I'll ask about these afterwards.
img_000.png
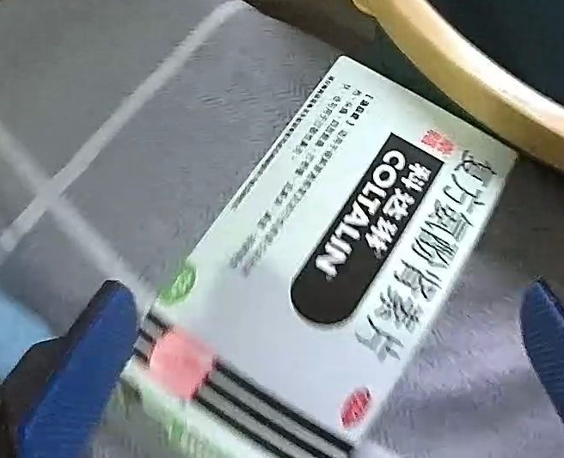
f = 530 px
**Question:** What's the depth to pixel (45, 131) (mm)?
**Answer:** In this image, the depth of pixel (45, 131) is roughly 193mm.

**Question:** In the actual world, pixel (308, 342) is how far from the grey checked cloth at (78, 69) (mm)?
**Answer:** Taking depth into account, pixel (308, 342) and the grey checked cloth at (78, 69) are 146mm apart.

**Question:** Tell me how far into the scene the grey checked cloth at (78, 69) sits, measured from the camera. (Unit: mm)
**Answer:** The estimated depth of the grey checked cloth at (78, 69) from the camera is 203mm.

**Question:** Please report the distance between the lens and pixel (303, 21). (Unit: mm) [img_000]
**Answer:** As far as I can tell, pixel (303, 21) is 507mm from the camera.

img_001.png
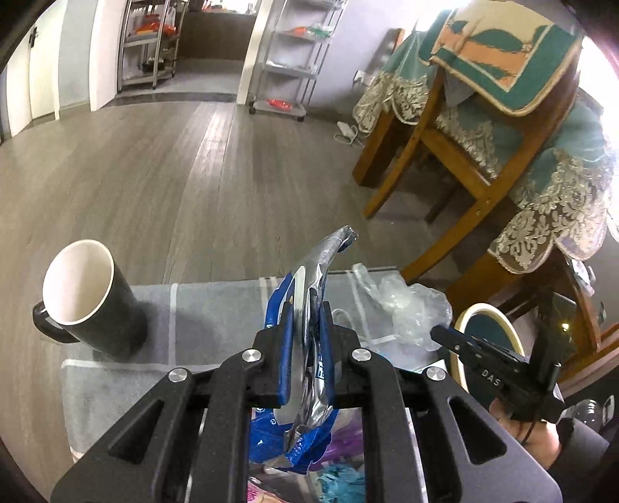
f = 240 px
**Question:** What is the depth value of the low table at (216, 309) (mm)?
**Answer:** The image puts the low table at (216, 309) at a depth of 264mm.

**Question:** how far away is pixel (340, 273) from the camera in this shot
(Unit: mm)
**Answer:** From where the picture was taken, pixel (340, 273) is about 352mm away.

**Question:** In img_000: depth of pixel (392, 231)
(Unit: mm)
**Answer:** The image puts pixel (392, 231) at a depth of 152mm.

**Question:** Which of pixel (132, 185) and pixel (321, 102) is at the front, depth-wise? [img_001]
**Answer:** Measured from the camera, the closer of pixel (132, 185) and pixel (321, 102) is pixel (132, 185).

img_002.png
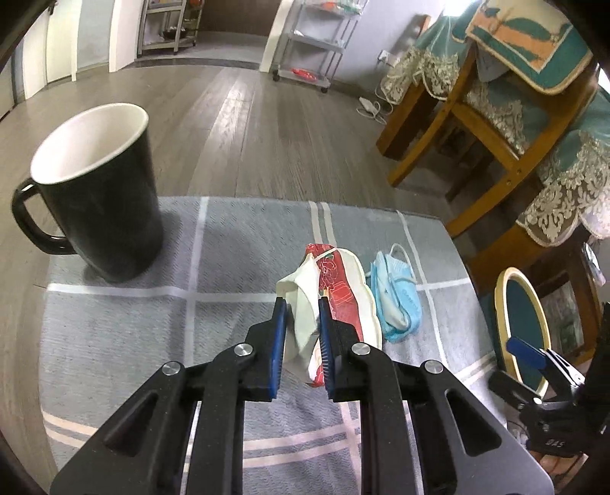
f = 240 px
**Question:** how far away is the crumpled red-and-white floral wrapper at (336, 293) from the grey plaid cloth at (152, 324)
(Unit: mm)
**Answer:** Measured point to point, the grey plaid cloth at (152, 324) and the crumpled red-and-white floral wrapper at (336, 293) are 135mm apart.

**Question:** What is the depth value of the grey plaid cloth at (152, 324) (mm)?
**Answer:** The estimated depth of the grey plaid cloth at (152, 324) from the camera is 142mm.

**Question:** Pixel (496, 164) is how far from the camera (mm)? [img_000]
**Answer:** The z-distance from the camera to pixel (496, 164) is 158mm.

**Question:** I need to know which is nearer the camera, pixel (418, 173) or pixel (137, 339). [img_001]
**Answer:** Out of pixel (418, 173) and pixel (137, 339), closest to the camera is pixel (137, 339).

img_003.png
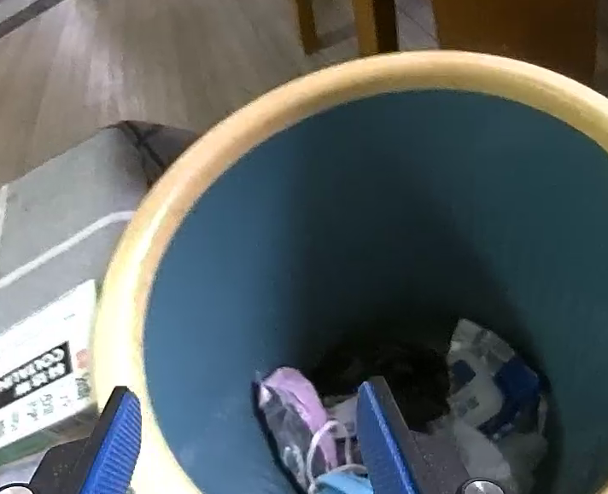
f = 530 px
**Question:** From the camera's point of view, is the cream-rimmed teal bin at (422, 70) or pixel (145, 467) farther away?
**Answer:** Out of pixel (145, 467) and the cream-rimmed teal bin at (422, 70), the one further from the camera is the cream-rimmed teal bin at (422, 70).

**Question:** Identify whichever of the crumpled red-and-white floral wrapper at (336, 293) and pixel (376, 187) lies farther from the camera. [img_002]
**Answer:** Of the crumpled red-and-white floral wrapper at (336, 293) and pixel (376, 187), the more remote from the camera is pixel (376, 187).

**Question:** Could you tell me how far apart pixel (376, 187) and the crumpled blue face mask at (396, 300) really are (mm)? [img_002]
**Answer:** The distance of pixel (376, 187) from the crumpled blue face mask at (396, 300) is about 636mm.

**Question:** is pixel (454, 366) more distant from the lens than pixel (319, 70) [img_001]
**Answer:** no

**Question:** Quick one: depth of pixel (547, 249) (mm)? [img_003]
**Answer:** Pixel (547, 249) appears at a camera distance of 288mm.

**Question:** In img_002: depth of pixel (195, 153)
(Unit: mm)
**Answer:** Along the camera's viewing axis, pixel (195, 153) is 585mm out.

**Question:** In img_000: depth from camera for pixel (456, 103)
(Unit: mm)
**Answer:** From the lens, pixel (456, 103) is about 168mm away.

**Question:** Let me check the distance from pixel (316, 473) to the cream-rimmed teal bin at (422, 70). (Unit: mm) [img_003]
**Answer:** The real-world distance between pixel (316, 473) and the cream-rimmed teal bin at (422, 70) is approximately 242mm.

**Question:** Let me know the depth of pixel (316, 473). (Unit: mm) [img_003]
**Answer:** The distance between the camera and pixel (316, 473) comes out to 305mm.

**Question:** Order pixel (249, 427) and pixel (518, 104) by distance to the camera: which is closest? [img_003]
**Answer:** The nearer to the camera, of pixel (249, 427) and pixel (518, 104), is pixel (518, 104).

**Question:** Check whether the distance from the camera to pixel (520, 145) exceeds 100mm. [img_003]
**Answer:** yes

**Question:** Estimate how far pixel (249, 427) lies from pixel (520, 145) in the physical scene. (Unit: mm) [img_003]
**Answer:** Pixel (249, 427) lies at a distance from pixel (520, 145) of about 218mm.

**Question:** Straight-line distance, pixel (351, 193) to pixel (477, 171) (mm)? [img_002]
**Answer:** distance from pixel (351, 193) to pixel (477, 171) is roughly 670mm

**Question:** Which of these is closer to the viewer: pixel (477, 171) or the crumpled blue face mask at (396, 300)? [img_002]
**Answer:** Checking pixel (477, 171) against the crumpled blue face mask at (396, 300), the one with less depth is the crumpled blue face mask at (396, 300).

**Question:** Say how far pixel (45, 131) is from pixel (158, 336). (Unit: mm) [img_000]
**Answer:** The Euclidean distance from pixel (45, 131) to pixel (158, 336) measures 101mm.

